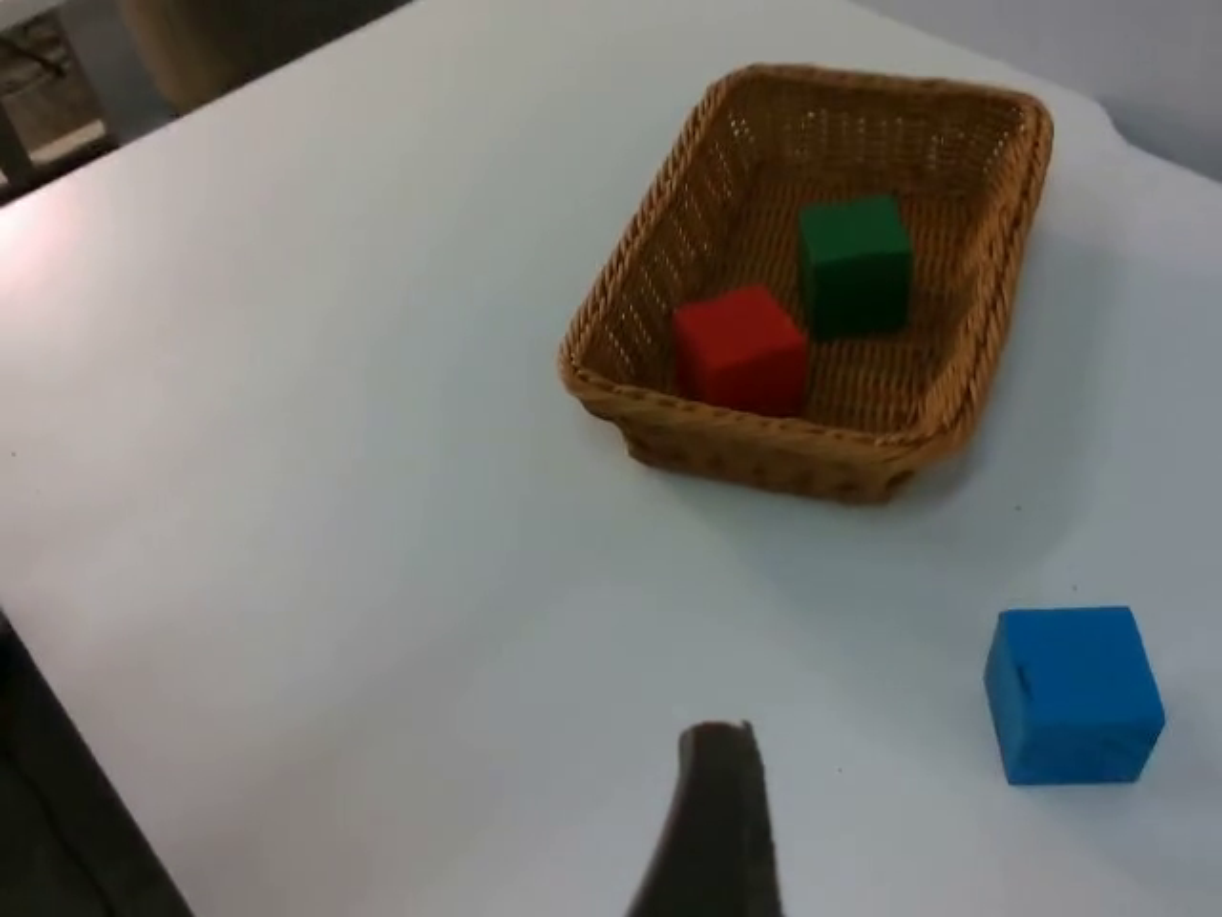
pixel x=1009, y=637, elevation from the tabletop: 48 millimeters
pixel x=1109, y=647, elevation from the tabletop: 48 millimeters
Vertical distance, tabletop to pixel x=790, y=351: 59 millimeters
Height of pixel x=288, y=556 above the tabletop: 0 millimeters
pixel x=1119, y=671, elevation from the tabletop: 49 millimeters
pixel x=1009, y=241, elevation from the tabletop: 63 millimeters
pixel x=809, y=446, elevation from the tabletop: 64 millimeters
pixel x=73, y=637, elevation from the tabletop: 0 millimeters
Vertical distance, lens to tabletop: 439 millimeters
